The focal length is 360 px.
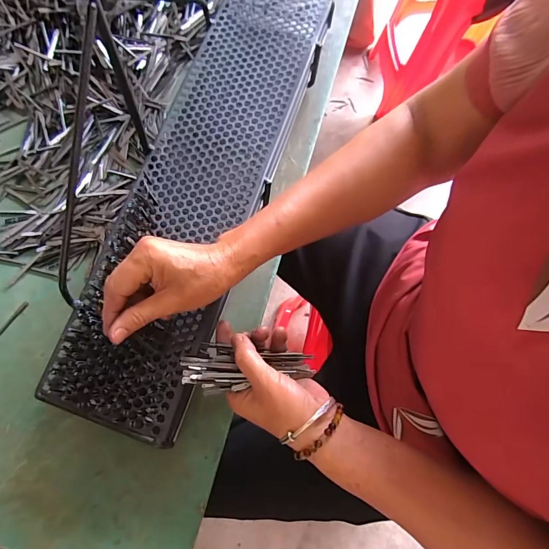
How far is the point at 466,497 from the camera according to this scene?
276mm

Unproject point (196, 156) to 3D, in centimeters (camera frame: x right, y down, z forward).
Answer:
(-9.7, -13.6, 43.2)

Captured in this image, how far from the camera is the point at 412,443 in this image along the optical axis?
348mm

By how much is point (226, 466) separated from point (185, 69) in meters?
0.593

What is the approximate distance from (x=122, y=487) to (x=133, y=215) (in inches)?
11.65

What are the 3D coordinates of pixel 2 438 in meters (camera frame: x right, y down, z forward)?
(-0.313, 0.187, 0.350)

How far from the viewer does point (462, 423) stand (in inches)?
10.43

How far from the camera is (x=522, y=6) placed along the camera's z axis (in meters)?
0.266

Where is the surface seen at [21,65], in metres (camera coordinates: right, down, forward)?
(-0.390, -0.317, 0.537)

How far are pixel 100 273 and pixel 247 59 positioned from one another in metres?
0.340

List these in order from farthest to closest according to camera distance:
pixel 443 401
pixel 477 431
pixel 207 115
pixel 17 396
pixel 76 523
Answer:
pixel 207 115 → pixel 17 396 → pixel 76 523 → pixel 443 401 → pixel 477 431

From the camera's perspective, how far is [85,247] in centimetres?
44.0

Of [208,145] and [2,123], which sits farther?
[2,123]

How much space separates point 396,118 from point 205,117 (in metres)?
0.227

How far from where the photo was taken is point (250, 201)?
41.5 centimetres

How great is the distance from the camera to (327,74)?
58.5 cm

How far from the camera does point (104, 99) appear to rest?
0.517m

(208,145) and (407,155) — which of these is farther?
(208,145)

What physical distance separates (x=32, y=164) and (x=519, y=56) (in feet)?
1.760

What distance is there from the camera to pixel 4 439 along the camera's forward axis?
0.350m

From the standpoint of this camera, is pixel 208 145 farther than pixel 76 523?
Yes

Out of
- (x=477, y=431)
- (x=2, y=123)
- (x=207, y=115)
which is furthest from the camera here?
(x=2, y=123)

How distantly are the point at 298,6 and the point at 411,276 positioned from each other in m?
0.407
